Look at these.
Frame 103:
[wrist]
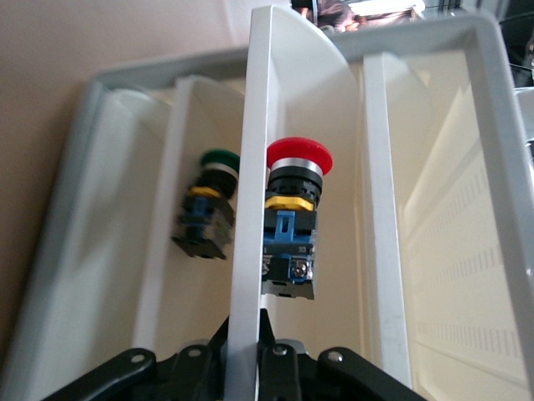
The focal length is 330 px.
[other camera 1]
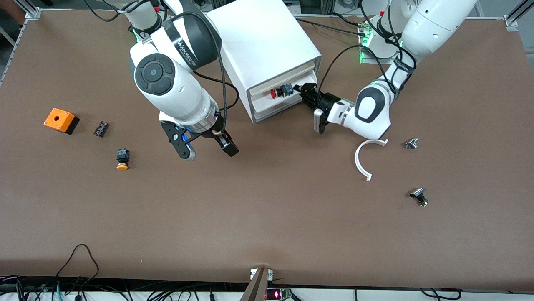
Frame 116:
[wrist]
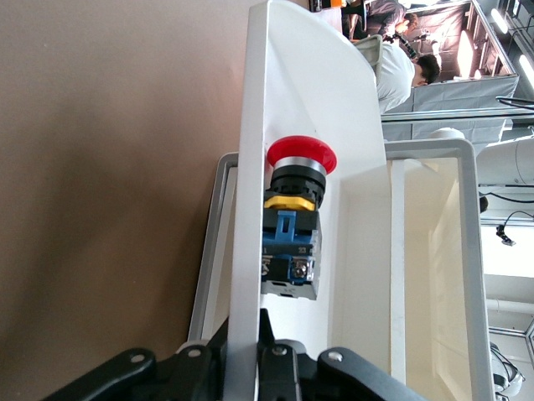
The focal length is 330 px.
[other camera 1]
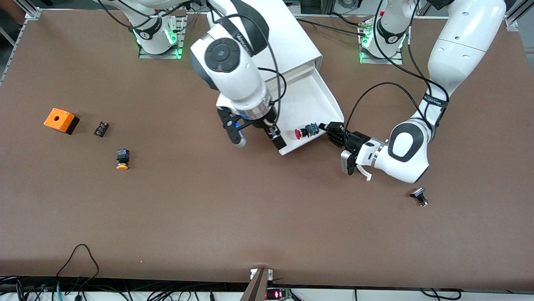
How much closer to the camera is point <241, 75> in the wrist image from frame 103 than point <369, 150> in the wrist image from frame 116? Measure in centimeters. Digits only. 8.6
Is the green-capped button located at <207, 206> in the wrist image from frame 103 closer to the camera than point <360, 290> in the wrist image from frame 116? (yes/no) yes
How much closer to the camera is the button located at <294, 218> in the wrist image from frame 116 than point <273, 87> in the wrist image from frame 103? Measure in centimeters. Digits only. 5.4
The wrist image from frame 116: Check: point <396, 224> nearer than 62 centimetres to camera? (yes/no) yes
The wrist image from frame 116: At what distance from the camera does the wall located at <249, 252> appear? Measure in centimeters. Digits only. 13.6
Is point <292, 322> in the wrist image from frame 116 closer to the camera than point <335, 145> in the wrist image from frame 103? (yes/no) yes
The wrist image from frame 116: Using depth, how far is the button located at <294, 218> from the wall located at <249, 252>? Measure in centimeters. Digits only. 4.2
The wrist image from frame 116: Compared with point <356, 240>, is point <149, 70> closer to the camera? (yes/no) yes
